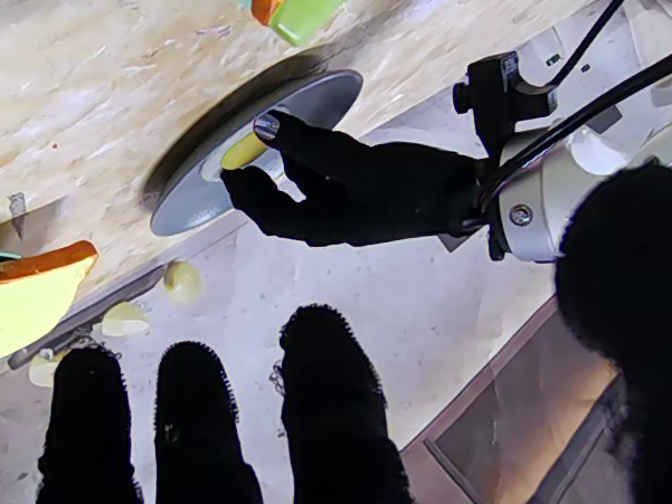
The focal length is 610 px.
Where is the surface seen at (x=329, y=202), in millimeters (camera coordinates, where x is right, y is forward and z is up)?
(-6, 403, 32)

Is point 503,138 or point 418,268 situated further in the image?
point 418,268

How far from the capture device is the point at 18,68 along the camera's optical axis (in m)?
0.201

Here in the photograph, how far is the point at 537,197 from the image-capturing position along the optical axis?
329 mm

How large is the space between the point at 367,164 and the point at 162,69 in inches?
5.66

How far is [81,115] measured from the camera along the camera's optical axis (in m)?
0.256

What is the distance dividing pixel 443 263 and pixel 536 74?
0.338 meters

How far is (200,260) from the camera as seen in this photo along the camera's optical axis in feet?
2.167

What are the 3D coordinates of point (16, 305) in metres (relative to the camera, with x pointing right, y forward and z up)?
(-0.176, 0.316, -0.029)

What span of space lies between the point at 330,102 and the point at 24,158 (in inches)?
9.68

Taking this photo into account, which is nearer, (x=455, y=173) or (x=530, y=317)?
(x=455, y=173)

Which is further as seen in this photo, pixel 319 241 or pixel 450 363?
pixel 450 363

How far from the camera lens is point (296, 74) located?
39.6 cm

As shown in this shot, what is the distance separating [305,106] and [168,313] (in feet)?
0.953

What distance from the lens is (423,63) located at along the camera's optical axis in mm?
615

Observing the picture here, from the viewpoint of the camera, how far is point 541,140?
330mm

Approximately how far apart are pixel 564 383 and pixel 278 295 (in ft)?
1.197

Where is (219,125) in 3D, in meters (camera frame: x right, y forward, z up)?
(-0.074, 0.382, 0.079)

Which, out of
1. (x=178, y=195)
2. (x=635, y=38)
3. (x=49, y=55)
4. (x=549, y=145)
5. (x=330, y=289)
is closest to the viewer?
(x=49, y=55)

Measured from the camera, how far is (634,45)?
995 mm

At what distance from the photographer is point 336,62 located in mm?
433

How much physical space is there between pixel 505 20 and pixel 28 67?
587 millimetres

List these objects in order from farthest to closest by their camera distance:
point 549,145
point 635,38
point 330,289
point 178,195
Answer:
point 635,38, point 330,289, point 178,195, point 549,145
